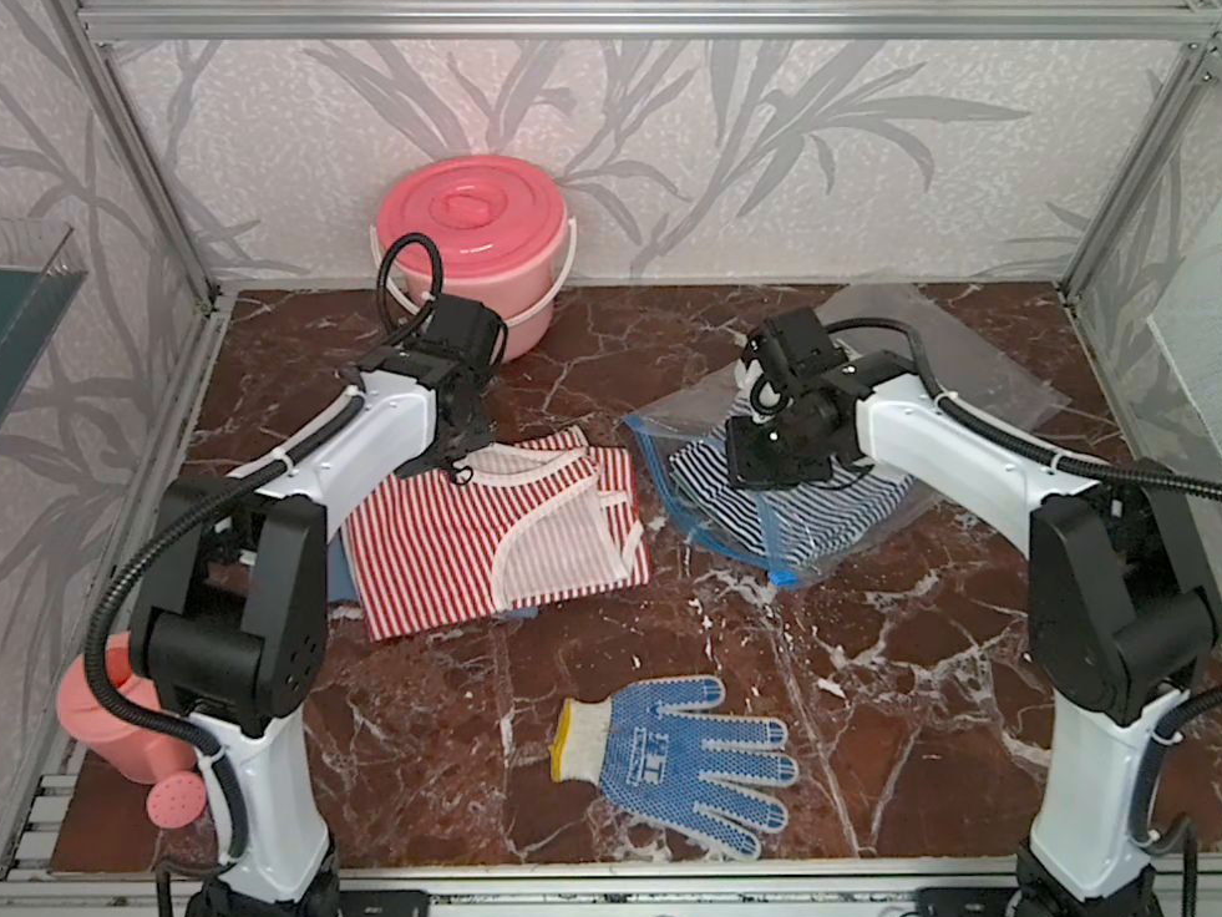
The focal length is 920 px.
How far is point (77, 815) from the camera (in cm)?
82.4
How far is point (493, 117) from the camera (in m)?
1.078
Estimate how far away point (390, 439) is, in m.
0.641
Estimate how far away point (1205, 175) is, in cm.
102.8
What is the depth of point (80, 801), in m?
0.832
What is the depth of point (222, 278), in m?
1.255
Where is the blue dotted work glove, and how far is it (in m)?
(655, 750), 0.846 m
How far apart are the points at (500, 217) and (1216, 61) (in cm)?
78.2
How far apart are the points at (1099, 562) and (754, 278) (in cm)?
78.5
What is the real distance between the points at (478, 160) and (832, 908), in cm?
86.9
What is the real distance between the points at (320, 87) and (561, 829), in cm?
81.5
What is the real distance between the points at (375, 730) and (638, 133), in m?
0.712
